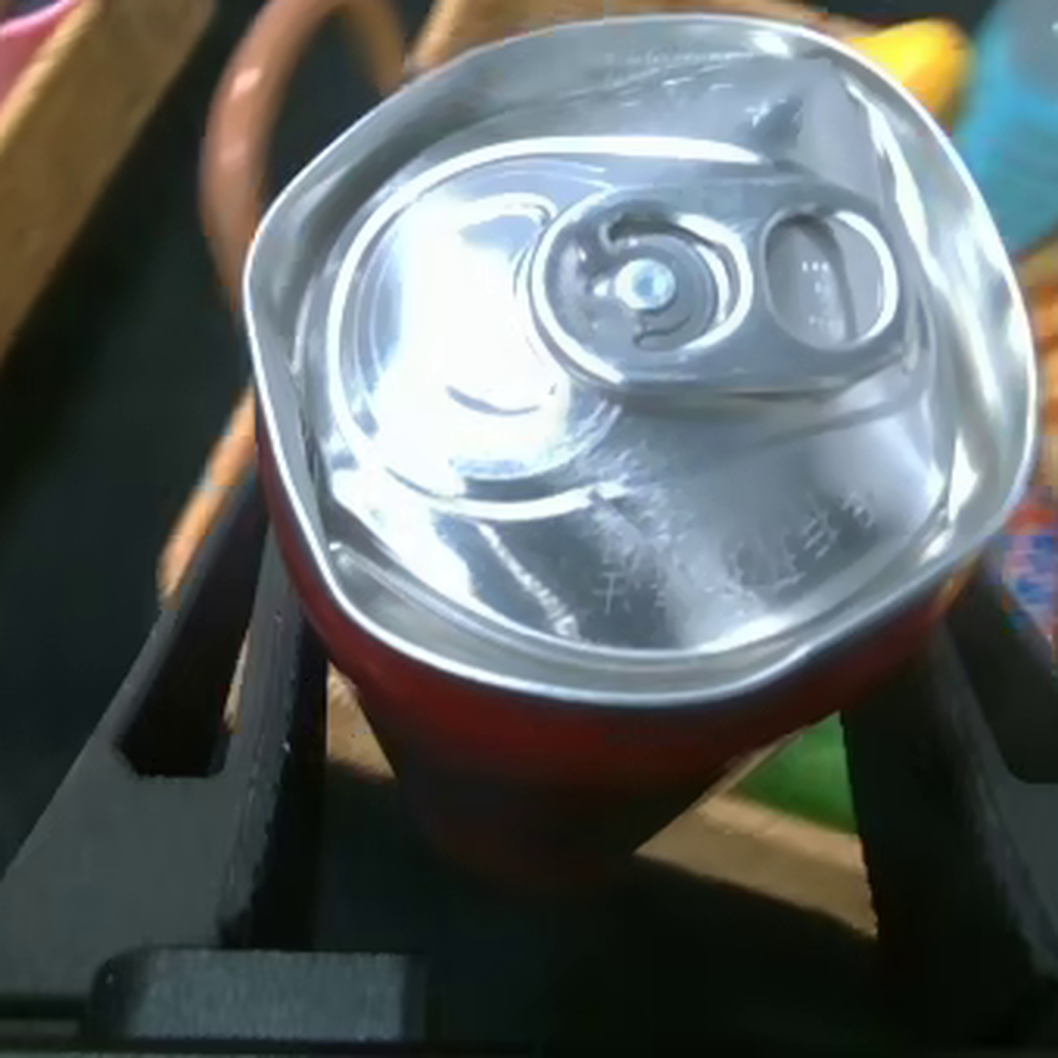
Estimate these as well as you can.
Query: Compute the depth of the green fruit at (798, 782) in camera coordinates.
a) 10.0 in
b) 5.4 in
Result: a
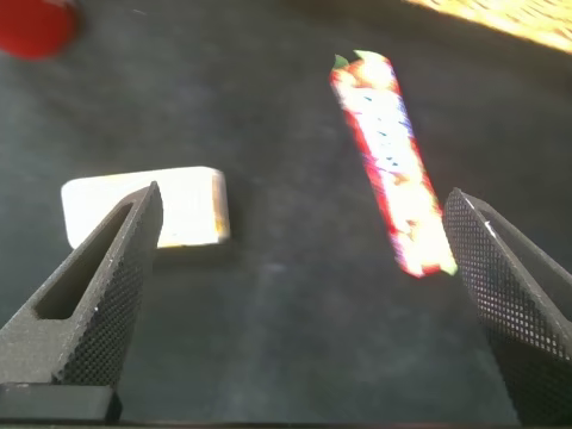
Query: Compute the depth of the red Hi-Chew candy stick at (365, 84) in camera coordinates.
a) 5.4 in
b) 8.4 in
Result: b
